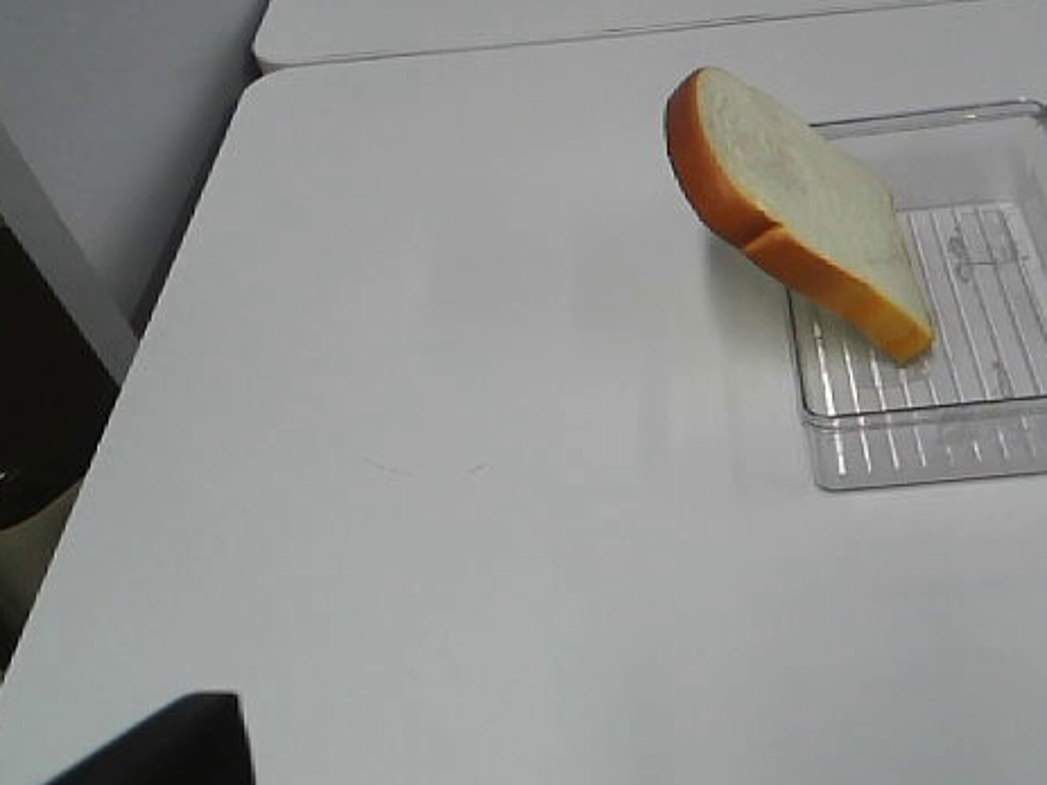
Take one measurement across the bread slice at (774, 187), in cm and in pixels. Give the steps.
Physical size ≈ 13.9 cm
Endpoints: (667, 108), (926, 301)
Size in the image = √((926 - 667)² + (301 - 108)²) = 323 px
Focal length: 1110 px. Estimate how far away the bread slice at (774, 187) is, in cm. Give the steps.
Depth = focal length × physical size / size in the image = 1110 × 13.9 / 323 = 47.8 cm
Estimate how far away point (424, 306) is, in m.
0.541
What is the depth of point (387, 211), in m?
0.592
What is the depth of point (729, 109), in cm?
45.4
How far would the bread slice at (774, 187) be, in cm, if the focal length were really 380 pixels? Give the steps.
Depth = focal length × physical size / size in the image = 380 × 13.9 / 323 = 16.4 cm
